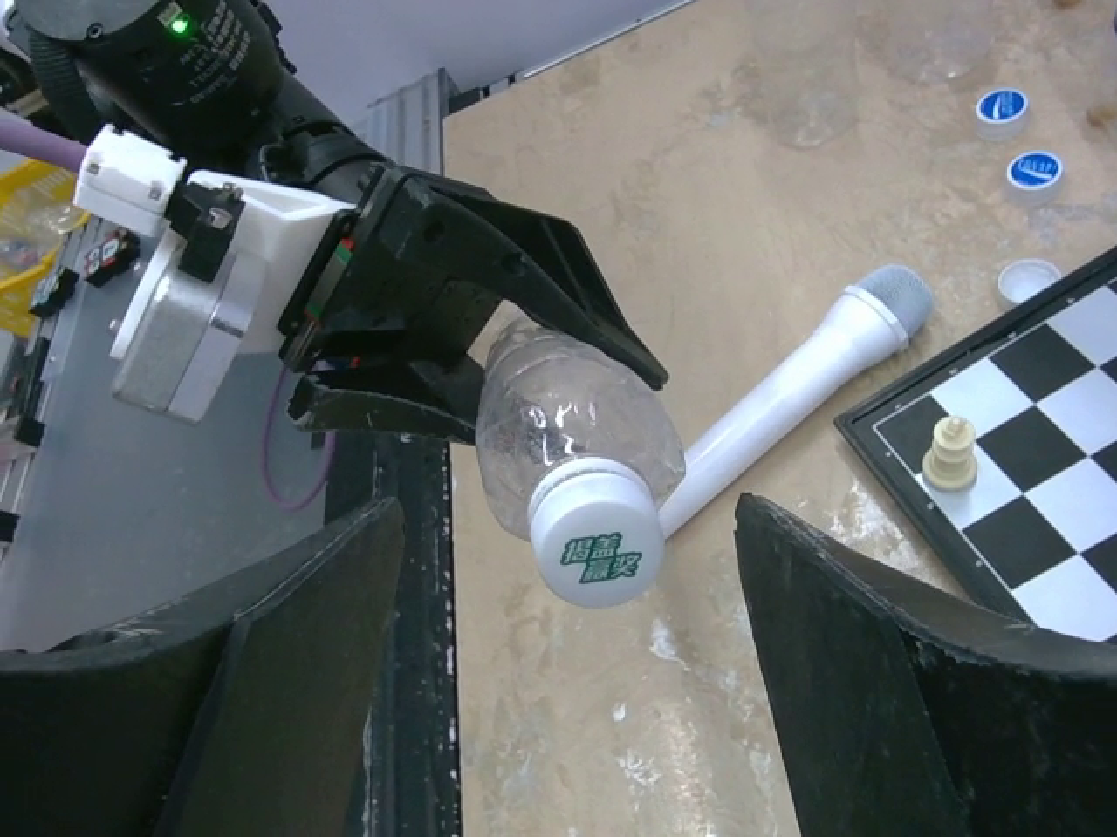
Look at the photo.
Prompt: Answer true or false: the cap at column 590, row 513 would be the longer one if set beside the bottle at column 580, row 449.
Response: false

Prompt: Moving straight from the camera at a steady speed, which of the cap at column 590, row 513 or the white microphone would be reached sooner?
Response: the cap

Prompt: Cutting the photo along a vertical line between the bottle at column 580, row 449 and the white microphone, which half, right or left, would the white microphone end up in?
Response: right

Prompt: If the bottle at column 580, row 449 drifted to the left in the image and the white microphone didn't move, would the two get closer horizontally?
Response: no

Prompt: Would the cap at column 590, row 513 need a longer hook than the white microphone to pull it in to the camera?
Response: no

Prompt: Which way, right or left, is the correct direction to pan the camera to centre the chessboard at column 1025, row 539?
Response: right

